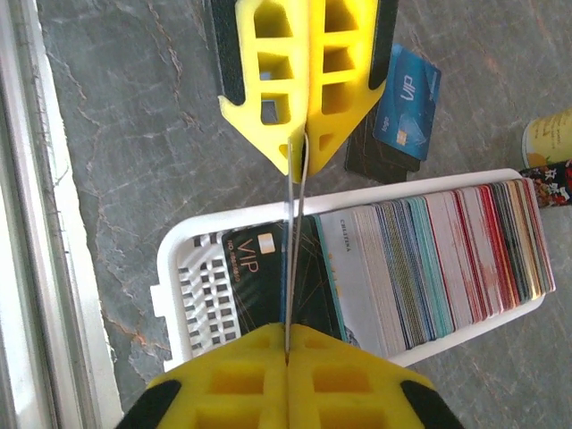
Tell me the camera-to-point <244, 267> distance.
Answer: 20.8 centimetres
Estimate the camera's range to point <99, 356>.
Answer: 18.4 centimetres
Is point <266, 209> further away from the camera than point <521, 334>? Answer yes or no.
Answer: no
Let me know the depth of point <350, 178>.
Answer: 25.5 centimetres
